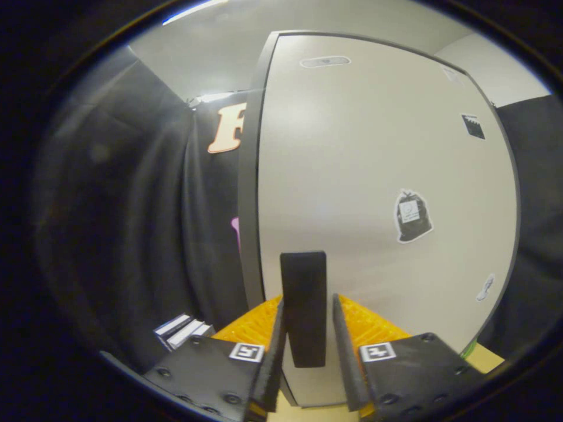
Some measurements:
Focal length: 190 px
If you measured straight from the point at column 188, row 130 to the point at column 324, row 182 with a ruler, what would you get?
(A) 104.3 cm (B) 194.4 cm (C) 362.1 cm (D) 56.0 cm
Answer: (A)
Is the point at column 168, row 199 nearer the camera than the point at column 324, row 182, or is it the reverse?
(A) the point at column 324, row 182 (B) the point at column 168, row 199
Answer: (A)
For my depth test, please say which of the point at column 304, row 212 and the point at column 219, row 160 is the farther object.
(A) the point at column 219, row 160 (B) the point at column 304, row 212
Answer: (A)
Is the point at column 222, row 106 farther from the camera than the point at column 392, row 201, or is it the other way around?
(A) the point at column 392, row 201 (B) the point at column 222, row 106
Answer: (B)
Can you estimate how far the point at column 392, row 201 is from the point at column 168, row 199?
(A) 88.7 cm (B) 54.1 cm
Answer: (A)
